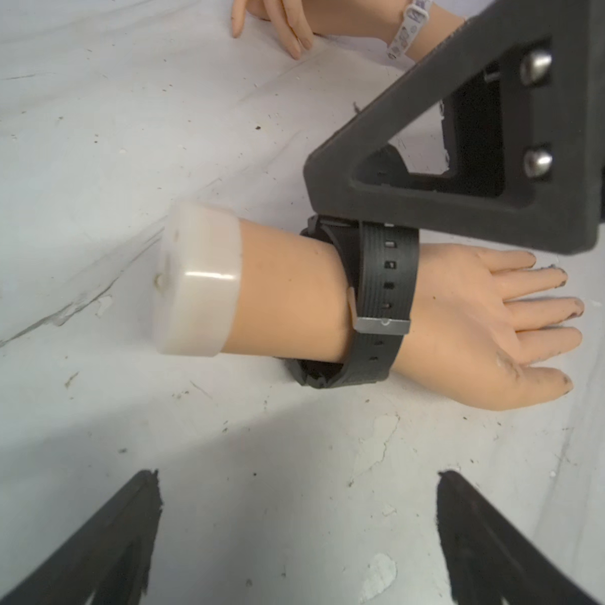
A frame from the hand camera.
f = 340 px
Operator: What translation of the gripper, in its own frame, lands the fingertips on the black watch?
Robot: Right 26mm / up 51mm / forward 46mm
